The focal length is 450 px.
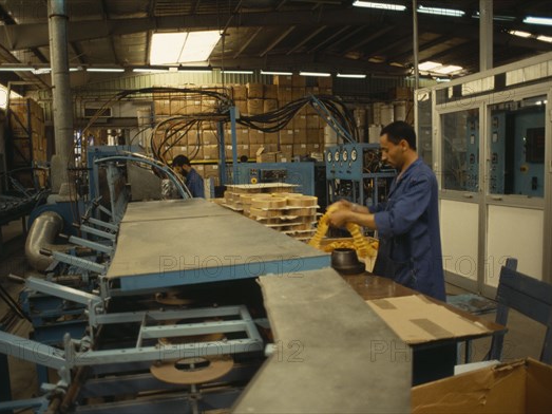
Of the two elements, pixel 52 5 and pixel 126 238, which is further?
pixel 52 5

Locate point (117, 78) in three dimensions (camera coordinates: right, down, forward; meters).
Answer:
(-4.99, -4.04, 14.12)

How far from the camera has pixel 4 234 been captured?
9951 millimetres

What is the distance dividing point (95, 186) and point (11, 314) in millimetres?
1662

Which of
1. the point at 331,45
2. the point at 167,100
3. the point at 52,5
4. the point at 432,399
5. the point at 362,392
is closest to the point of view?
the point at 362,392

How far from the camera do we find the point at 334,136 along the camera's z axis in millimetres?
11077

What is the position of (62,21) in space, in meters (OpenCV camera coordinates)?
(-3.09, -2.68, 6.47)

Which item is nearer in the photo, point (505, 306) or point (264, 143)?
point (505, 306)

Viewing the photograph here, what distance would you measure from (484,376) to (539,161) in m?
4.68

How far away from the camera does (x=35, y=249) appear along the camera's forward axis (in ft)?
17.6

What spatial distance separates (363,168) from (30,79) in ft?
36.6

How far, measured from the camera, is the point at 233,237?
2.24 m

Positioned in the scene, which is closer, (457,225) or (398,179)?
(398,179)

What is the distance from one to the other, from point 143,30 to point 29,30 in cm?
217

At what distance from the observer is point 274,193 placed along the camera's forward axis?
192 inches

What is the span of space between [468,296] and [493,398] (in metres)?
3.64

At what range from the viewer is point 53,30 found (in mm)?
6439

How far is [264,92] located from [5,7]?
5691 millimetres

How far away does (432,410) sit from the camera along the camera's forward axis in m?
1.38

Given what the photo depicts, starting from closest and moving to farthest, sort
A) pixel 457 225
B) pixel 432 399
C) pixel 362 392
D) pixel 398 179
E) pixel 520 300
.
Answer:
1. pixel 362 392
2. pixel 432 399
3. pixel 520 300
4. pixel 398 179
5. pixel 457 225

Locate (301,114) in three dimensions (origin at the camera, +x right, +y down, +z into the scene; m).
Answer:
(0.63, -2.33, 11.44)

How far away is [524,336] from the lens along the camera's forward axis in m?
3.90

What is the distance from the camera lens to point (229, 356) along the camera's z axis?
5.61ft
